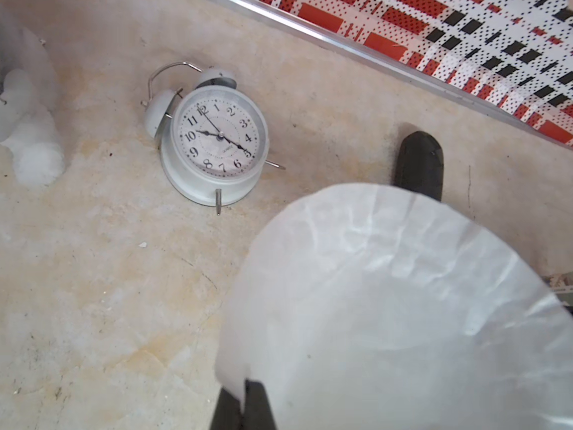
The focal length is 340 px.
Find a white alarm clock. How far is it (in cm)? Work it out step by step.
Pixel: (210, 132)
Opposite edges: (161, 159), (251, 100)
Size in the image = √((251 - 161)² + (159 - 100)²) = 108 px
Actual size ≈ 11.2 cm
Depth = focal length × actual size / size in the image = 340 × 11.2 / 108 = 35.3 cm
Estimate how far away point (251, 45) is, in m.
0.44
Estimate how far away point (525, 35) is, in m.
0.48
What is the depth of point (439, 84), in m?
0.56
